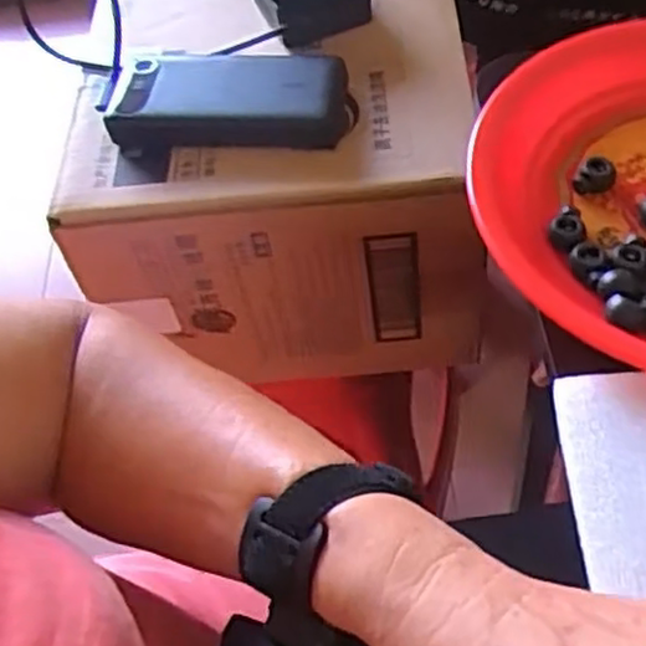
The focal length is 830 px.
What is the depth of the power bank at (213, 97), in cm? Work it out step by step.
Endpoints: (103, 112), (352, 109)
Real size ≈ 17.2 cm
Apparent size = √((352 - 103)² + (112 - 109)²) = 249 px
Depth = focal length × real size / apparent size = 830 × 17.2 / 249 = 57.3 cm
